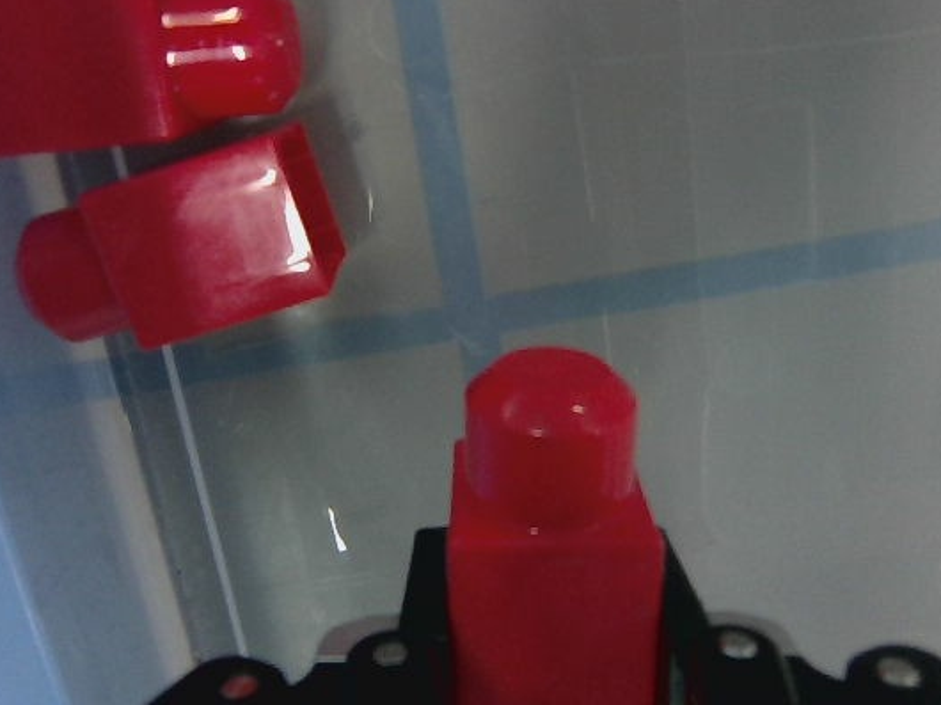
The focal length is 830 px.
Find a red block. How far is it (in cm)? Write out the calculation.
Location: (212, 242)
Endpoints: (28, 302), (329, 203)
Span in the image = √((329 − 28)² + (302 − 203)²) = 317 px
Real span ≈ 6.5 cm
Distance from the camera = focal length × real span ÷ span in the image = 830 × 6.5 ÷ 317 = 17.0 cm
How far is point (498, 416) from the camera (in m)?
0.125
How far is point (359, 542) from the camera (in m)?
0.238
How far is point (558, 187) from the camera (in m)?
0.212
